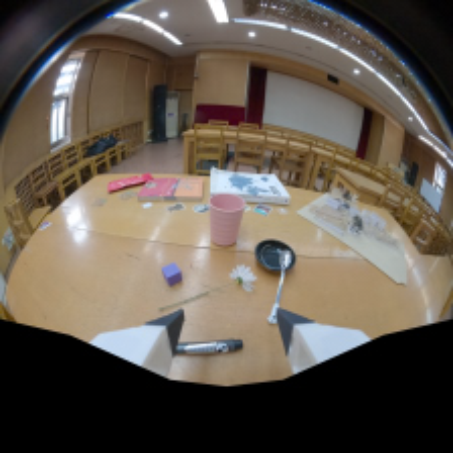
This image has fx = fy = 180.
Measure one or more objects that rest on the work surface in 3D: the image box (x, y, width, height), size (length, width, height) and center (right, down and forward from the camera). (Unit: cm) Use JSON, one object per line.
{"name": "purple cube", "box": [162, 263, 20, 22], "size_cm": [3.3, 3.1, 2.7], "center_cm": [-10.4, 9.4, 31.9]}
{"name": "white daisy flower", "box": [231, 265, 26, 26], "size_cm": [5.2, 2.9, 2.7], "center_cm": [3.3, 9.9, 33.2]}

